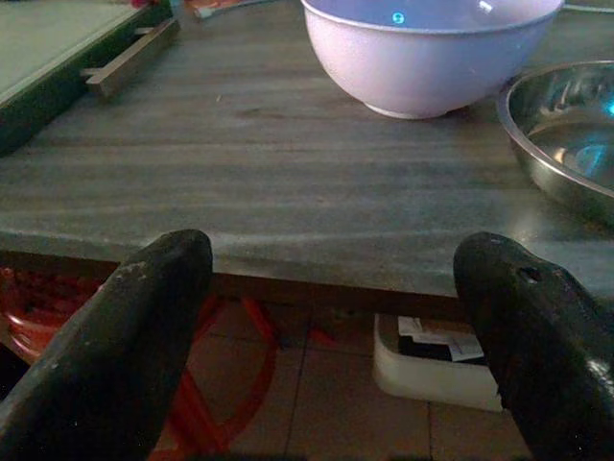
Operator: Distance from camera: which is greater, the point at (x=138, y=367) or the lilac bowl @ (x=432, y=58)?
Robot: lilac bowl @ (x=432, y=58)
Operator: Along the viewing direction, how far away is the point at (x=444, y=352), in inches?
Robot: 25.5
Operator: What's the z-distance of the steel bowl @ (x=565, y=134) from the camera, in inches?
Robot: 7.9
Operator: Under 4.3 in from the camera, the point at (x=396, y=52)? Write 1 for yes and 0 for no.
Robot: 0
Operator: If I'm looking through this camera, how far away is the point at (x=368, y=215), in inches?
Robot: 6.9
Operator: Identify the one closer to the camera: the point at (x=529, y=410) or the point at (x=510, y=115).
Robot: point at (x=529, y=410)
Operator: Give the depth of the point at (x=270, y=243) relative to the camera. Report lengths in inches.
Robot: 6.6
